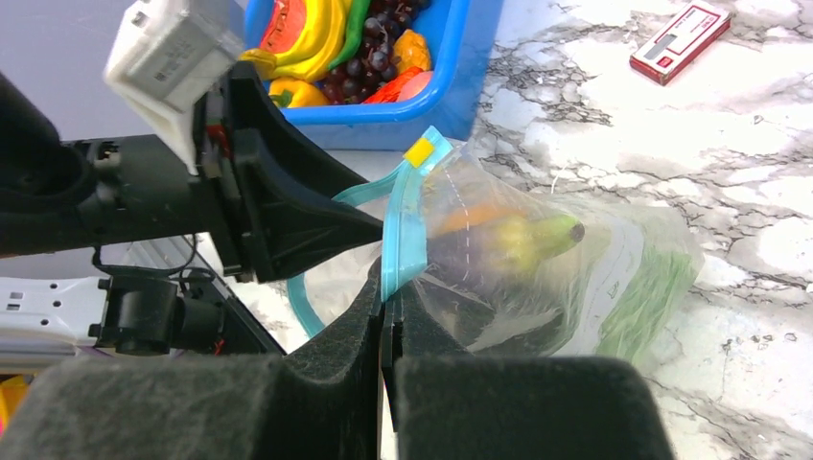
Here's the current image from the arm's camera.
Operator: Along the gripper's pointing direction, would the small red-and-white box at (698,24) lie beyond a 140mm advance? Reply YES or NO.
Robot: YES
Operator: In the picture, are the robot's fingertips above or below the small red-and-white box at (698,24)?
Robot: below
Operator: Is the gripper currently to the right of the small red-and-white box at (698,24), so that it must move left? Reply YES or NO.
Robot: NO
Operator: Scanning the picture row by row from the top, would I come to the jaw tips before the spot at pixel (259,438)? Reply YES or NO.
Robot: YES
